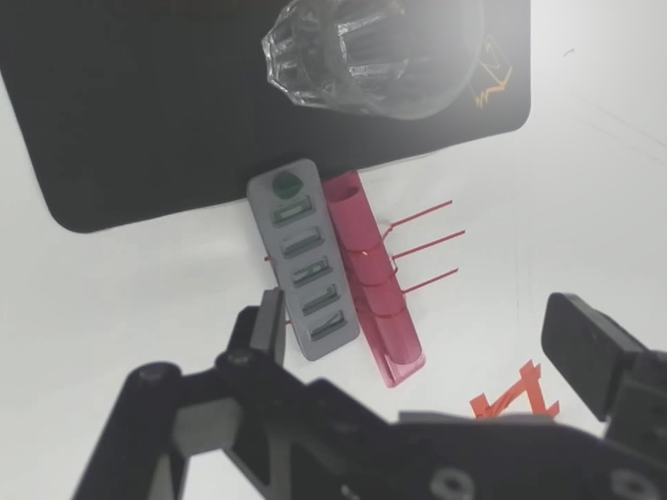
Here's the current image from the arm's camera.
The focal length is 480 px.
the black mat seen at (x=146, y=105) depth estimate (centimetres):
28
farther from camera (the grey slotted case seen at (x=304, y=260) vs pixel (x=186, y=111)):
grey slotted case seen at (x=304, y=260)
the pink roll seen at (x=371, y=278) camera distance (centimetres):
35
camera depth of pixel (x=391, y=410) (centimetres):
43
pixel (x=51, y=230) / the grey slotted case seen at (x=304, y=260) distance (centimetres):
16
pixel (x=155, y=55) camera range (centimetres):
27
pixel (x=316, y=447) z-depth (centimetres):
8
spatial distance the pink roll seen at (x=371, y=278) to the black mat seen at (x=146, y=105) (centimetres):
19
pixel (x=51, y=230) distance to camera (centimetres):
27
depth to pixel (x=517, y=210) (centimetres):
44
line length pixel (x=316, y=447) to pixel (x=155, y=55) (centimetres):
26
